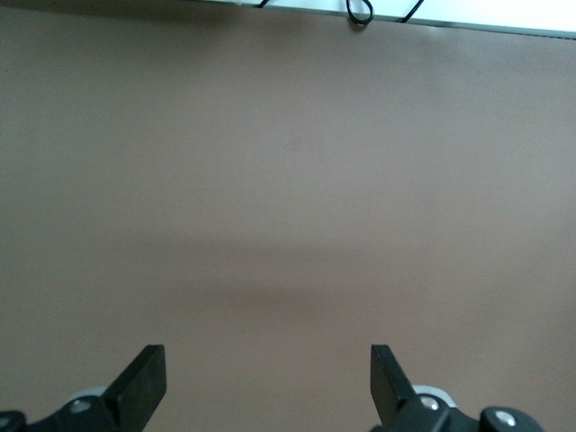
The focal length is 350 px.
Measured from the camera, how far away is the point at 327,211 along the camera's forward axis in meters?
0.556

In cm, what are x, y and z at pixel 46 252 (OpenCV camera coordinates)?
(-39.1, 5.2, 55.2)

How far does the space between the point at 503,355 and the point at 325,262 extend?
34.2 cm

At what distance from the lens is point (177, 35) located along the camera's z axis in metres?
0.532

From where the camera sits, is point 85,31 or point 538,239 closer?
point 85,31

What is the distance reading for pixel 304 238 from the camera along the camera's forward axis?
0.558m

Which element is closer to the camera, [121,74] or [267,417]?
[121,74]

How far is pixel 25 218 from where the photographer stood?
21.57 inches

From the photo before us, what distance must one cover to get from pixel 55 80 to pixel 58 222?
220 millimetres

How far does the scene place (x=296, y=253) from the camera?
22.05 inches

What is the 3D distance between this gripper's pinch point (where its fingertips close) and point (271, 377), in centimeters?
45.6

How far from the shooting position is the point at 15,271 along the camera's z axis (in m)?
0.554

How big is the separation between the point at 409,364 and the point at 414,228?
22.7 cm

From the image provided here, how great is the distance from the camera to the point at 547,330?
1.895 ft

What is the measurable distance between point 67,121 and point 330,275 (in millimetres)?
478

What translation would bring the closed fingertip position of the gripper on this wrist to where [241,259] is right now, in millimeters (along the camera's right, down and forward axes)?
(-68, 1, 395)

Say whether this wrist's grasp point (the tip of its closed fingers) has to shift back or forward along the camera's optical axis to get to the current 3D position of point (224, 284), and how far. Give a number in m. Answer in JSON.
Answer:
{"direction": "forward", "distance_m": 0.397}

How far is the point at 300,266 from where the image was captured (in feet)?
1.843

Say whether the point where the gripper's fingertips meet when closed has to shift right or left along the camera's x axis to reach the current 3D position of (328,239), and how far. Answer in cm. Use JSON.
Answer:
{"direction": "right", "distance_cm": 7.1}

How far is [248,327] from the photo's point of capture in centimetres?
56.8

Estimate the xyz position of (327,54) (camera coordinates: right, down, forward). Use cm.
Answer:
(5.6, -25.7, 53.8)

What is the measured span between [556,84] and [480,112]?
0.129m

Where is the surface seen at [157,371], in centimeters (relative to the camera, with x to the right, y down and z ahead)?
(-5.5, 6.3, 14.4)

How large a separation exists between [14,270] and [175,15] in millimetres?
475
